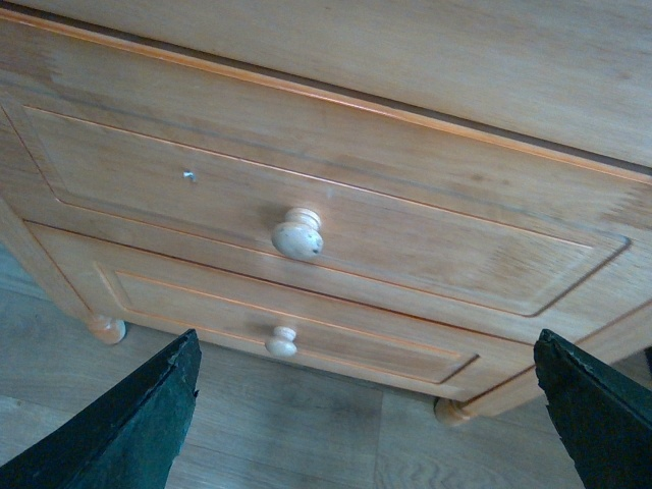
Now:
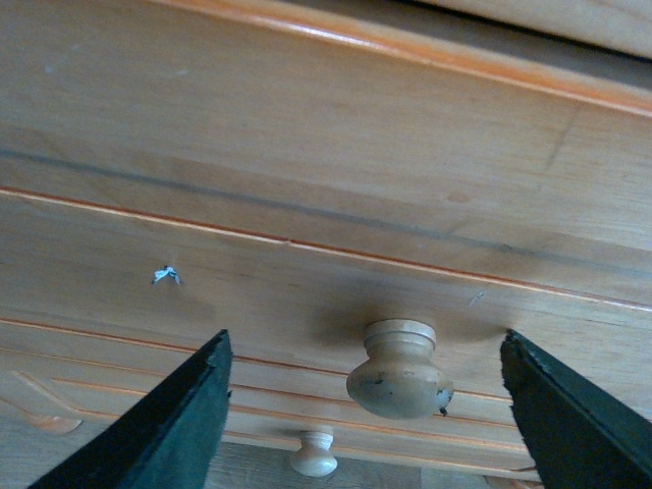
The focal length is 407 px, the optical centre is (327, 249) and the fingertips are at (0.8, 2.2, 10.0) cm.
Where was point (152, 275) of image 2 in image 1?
[182, 176]
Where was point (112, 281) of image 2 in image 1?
[163, 182]
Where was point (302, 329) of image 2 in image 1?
[255, 215]
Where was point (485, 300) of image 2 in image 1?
[334, 194]
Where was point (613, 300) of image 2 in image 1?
[388, 194]
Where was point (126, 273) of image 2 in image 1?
[171, 176]
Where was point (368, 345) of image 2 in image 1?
[285, 221]
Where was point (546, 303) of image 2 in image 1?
[361, 196]
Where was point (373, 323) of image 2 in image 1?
[288, 209]
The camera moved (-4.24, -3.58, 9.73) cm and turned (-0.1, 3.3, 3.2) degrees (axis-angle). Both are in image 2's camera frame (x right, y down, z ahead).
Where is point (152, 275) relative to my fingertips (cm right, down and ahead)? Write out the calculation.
In image 1: (182, 176)
Lens distortion: small
Without the rotation = (182, 176) rotated by (0.1, -3.3, -3.2) degrees = (151, 183)
Parallax in y = 183 - 275 = -92 px
Pixels from centre = 183 - 249 = -66 px
Depth = (focal length * move down - pixels from centre * move ahead) / parallax = (407 * (-3.58) - (-66) * 9.73) / (-92) = (-1457.06 - (-642.18)) / (-92) = -814.88 / (-92) = 8.9 cm
Right of the camera = (x - centre x) * depth / focal length = (152 - 327) * 8.9 / 407 = -3.8 cm
Down from the camera = (y - centre y) * depth / focal length = (275 - 249) * 8.9 / 407 = 0.6 cm
From the fingertips = (right, down, depth) - fingertips = (-3.8, 0.6, 8.9) - (0.8, 2.2, 10.0) = (-4.6, -1.6, -1.1) cm
Is that point where the fingertips would close? no
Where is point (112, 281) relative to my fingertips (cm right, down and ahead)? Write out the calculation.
In image 1: (163, 182)
Lens distortion: small
Without the rotation = (163, 182) rotated by (0.1, -3.3, -3.2) degrees = (131, 190)
Parallax in y = 190 - 281 = -91 px
Pixels from centre = 190 - 249 = -59 px
Depth = (focal length * move down - pixels from centre * move ahead) / parallax = (407 * (-3.58) - (-59) * 9.73) / (-91) = (-1457.06 - (-574.07)) / (-91) = -882.99 / (-91) = 9.7 cm
Right of the camera = (x - centre x) * depth / focal length = (112 - 327) * 9.7 / 407 = -5.1 cm
Down from the camera = (y - centre y) * depth / focal length = (281 - 249) * 9.7 / 407 = 0.8 cm
From the fingertips = (right, down, depth) - fingertips = (-5.1, 0.8, 9.7) - (0.8, 2.2, 10.0) = (-5.9, -1.4, -0.3) cm
Is that point where the fingertips would close? no
